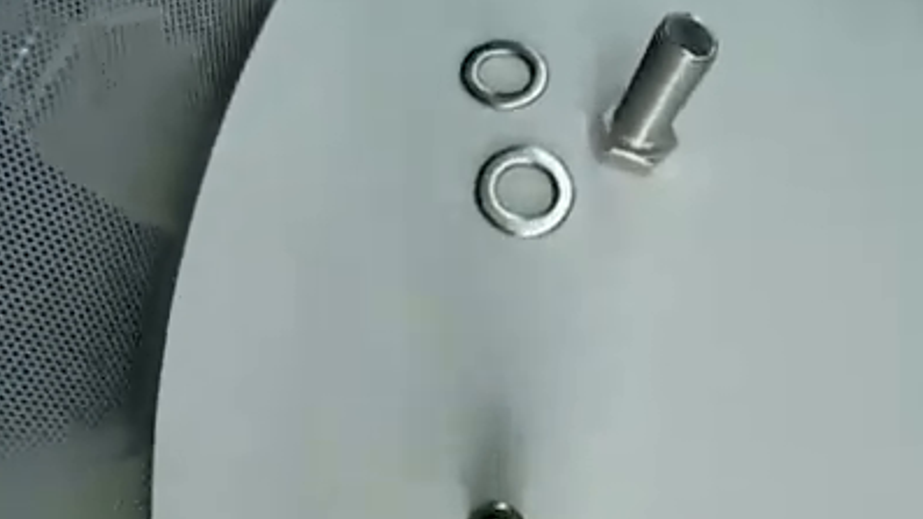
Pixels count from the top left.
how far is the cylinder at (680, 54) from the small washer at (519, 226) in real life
Around 8.3 cm, point to point.

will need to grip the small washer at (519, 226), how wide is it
Somewhere near 3.5 cm.

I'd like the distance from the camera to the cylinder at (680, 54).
Roughly 11.4 cm.

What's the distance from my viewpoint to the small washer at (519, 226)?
Estimated at 17.3 cm.

